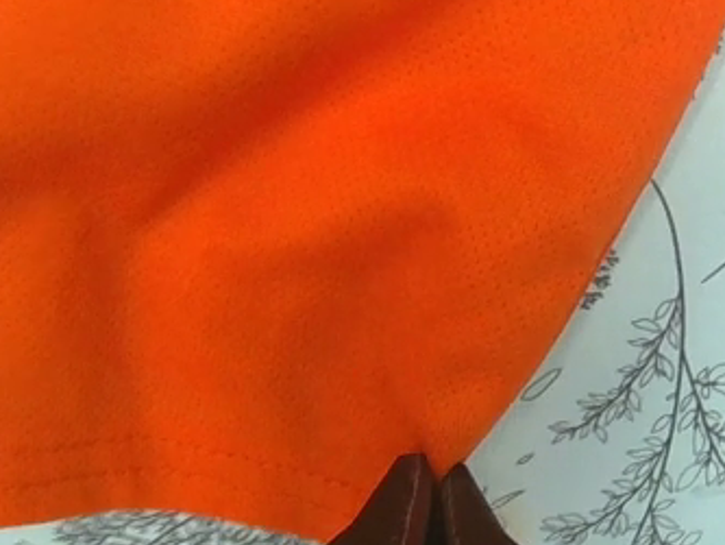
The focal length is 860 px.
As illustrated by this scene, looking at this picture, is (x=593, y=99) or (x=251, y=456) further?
(x=251, y=456)

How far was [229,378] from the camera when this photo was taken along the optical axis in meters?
0.153

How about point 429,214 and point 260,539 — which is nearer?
point 429,214

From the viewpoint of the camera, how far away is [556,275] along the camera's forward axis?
0.448ft

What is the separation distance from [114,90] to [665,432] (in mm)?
111

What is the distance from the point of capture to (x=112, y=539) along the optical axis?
17.2 centimetres

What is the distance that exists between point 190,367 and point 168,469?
0.074ft

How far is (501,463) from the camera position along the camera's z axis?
0.159 metres

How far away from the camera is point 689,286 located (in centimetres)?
14.4

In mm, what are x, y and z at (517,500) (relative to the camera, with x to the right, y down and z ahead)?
(30, 44, 162)

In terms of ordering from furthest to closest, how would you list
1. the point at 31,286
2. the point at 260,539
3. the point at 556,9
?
the point at 260,539 > the point at 31,286 > the point at 556,9

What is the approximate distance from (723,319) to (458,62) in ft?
0.211

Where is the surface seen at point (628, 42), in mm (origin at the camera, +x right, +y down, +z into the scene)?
(39, -33, 127)

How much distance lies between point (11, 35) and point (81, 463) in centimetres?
7.5

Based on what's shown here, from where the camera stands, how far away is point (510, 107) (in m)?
0.132

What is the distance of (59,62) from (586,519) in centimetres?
12.2

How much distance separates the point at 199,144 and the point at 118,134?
0.47 inches

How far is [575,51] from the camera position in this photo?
0.128m

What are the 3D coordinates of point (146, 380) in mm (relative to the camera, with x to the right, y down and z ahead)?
(-38, 20, 156)

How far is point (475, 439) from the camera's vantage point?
0.148 metres

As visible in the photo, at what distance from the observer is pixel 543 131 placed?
0.132 m

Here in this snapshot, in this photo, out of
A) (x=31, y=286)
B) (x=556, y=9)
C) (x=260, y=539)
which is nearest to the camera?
(x=556, y=9)
